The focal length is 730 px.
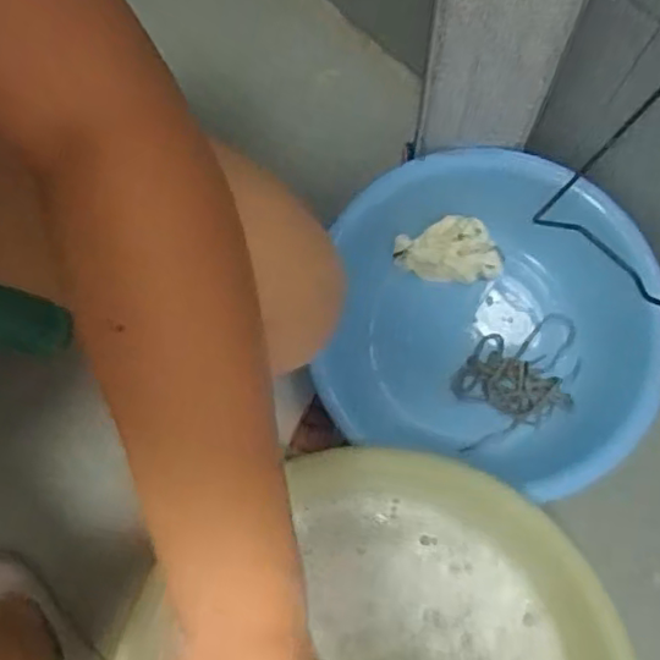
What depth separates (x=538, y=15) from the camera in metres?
0.522

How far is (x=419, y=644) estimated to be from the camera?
629 millimetres

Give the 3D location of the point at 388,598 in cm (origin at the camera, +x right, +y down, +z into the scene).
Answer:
(5.0, 23.3, 63.0)

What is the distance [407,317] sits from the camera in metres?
0.765

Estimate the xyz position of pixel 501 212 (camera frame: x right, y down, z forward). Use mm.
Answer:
(173, -119, 730)

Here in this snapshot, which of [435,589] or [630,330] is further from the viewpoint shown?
[630,330]

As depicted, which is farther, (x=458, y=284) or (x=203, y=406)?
(x=458, y=284)

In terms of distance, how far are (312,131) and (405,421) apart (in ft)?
1.127

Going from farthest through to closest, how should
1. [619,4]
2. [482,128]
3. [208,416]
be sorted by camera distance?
1. [482,128]
2. [619,4]
3. [208,416]

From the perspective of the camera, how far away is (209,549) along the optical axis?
0.281 meters

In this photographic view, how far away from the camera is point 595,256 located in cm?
72.3

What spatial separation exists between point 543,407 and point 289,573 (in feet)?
1.702

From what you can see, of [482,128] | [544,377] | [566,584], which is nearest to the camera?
[566,584]

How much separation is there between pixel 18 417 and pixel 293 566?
57.1 centimetres

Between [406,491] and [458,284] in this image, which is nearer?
[406,491]

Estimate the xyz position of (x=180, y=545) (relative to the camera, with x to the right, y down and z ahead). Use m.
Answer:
(-0.059, 0.084, 0.284)

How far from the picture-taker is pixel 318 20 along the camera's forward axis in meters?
0.816

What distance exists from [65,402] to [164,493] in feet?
1.674

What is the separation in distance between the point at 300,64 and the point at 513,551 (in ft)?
1.832

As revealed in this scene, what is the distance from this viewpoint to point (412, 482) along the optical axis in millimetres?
598

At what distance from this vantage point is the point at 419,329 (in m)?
0.769

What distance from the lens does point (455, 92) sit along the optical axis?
0.617 meters

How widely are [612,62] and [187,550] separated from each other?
1.652ft
